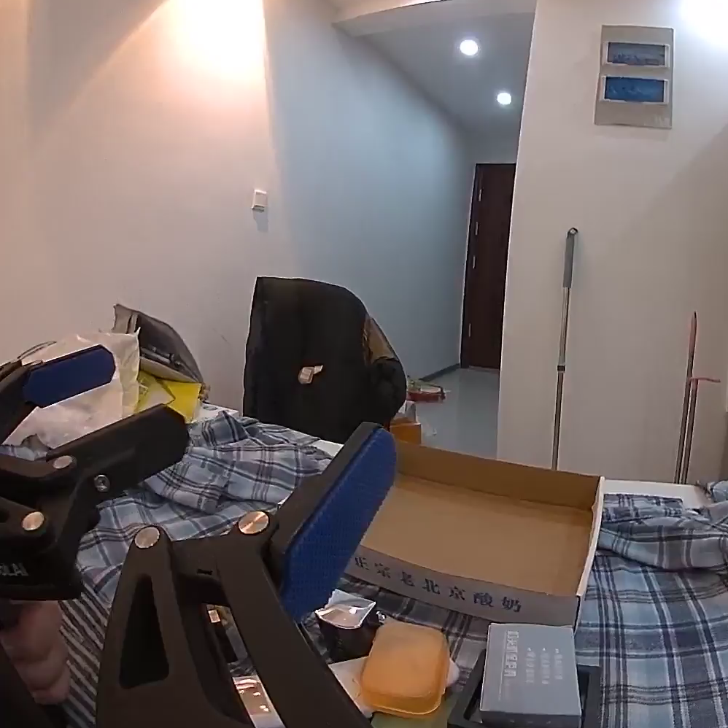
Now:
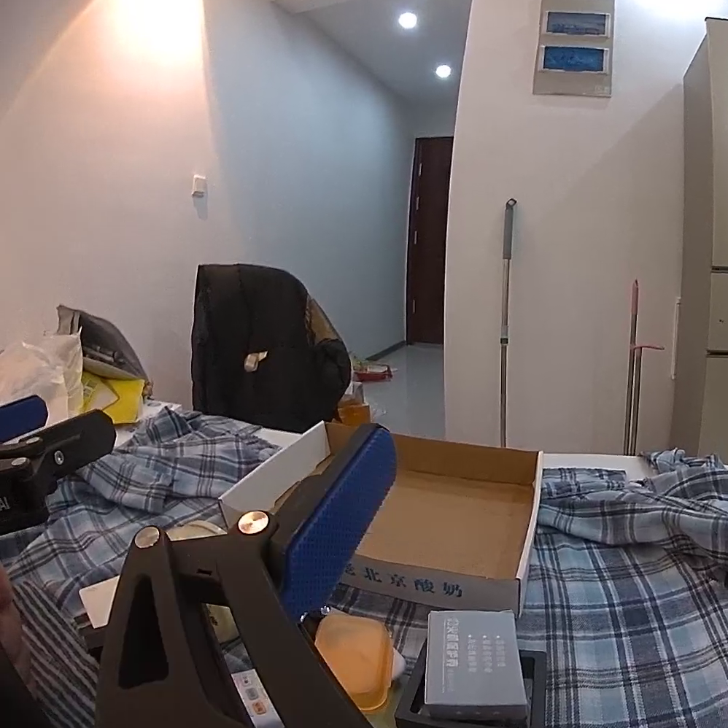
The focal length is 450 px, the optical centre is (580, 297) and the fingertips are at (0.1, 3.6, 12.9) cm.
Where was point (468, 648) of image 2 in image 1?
[526, 660]
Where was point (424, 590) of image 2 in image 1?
[482, 603]
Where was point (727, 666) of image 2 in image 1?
out of view
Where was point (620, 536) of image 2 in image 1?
[676, 561]
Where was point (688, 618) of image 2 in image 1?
out of view
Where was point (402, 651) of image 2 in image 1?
[457, 660]
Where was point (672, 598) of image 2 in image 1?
[724, 622]
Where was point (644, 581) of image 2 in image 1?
[697, 605]
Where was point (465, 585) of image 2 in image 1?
[524, 600]
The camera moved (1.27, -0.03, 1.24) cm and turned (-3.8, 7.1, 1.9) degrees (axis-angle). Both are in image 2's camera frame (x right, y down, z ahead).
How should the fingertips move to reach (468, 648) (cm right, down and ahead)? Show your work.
In image 1: (526, 660)
Lens distortion: large, but it has little effect on this depth
Without the rotation = (526, 660) rotated by (3.8, -7.1, -1.9) degrees = (484, 622)
Parallax in y = 622 − 648 = -26 px
Pixels from centre = 622 − 297 = 325 px
Depth = (focal length × move down − pixels from centre × move ahead) / parallax = (450 × (-0.03) − 325 × 1.24) / (-26) = (-13.5 − 403) / (-26) = -416.5 / (-26) = 16.0 cm
Right of the camera ≈ -5.3 cm
Down from the camera ≈ 16.6 cm
Offset = (right, down, depth) − fingertips = (-5.3, 16.6, 16.0) − (0.1, 3.6, 12.9) = (-5.4, 13.0, 3.1) cm
Between the fingers? no
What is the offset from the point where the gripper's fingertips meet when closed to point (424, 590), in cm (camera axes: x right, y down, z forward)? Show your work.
In image 1: (482, 603)
Lens distortion: large, but it has little effect on this depth
Without the rotation = (482, 603) rotated by (3.8, -7.1, -1.9) degrees = (437, 574)
Parallax in y = 574 − 590 = -16 px
Pixels from centre = 574 − 297 = 277 px
Depth = (focal length × move down − pixels from centre × move ahead) / parallax = (450 × (-0.03) − 277 × 1.24) / (-16) = (-13.5 − 343.48) / (-16) = -356.98 / (-16) = 22.3 cm
Right of the camera ≈ -9.7 cm
Down from the camera ≈ 18.2 cm
Offset = (right, down, depth) − fingertips = (-9.7, 18.2, 22.3) − (0.1, 3.6, 12.9) = (-9.8, 14.6, 9.4) cm
Between the fingers? no
